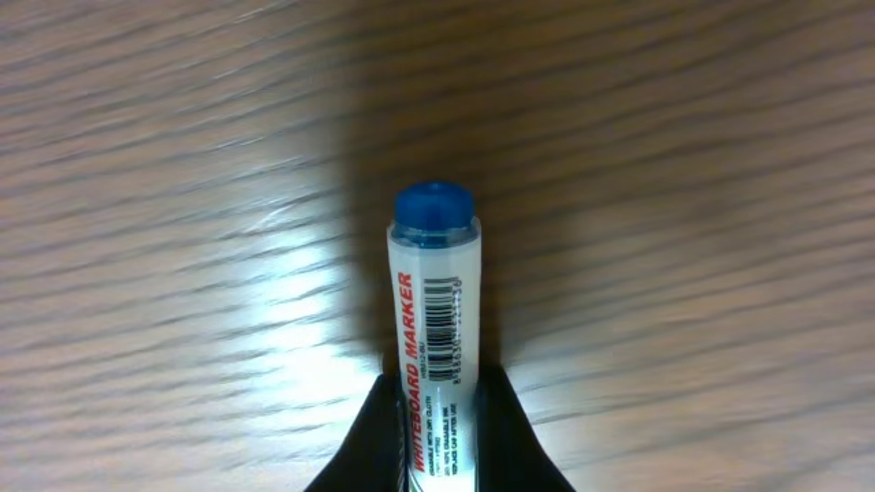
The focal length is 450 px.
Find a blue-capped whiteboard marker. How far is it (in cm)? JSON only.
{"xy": [435, 226], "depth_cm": 7.3}
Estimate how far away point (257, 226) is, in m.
0.087
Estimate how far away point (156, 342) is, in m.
0.098
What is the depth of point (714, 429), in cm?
10.2
